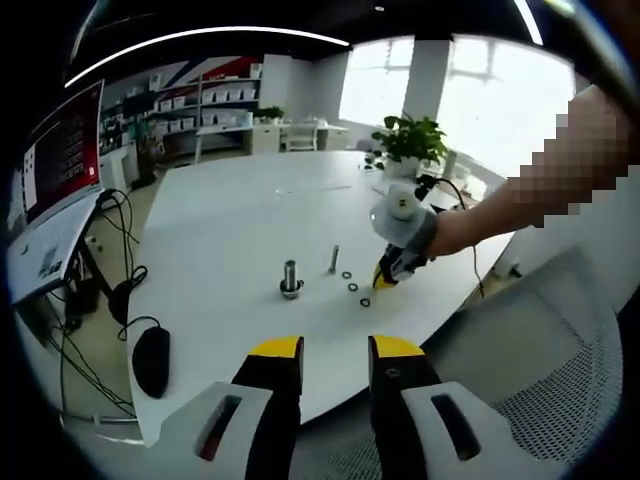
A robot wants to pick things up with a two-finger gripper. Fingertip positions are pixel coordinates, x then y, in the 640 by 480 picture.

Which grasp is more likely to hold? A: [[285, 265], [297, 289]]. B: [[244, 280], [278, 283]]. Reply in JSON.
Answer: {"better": "A", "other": "misses"}

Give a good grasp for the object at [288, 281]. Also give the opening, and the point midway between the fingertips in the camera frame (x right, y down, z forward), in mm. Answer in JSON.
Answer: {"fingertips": [[278, 280], [302, 275]], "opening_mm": 41, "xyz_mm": [-70, 59, 340]}

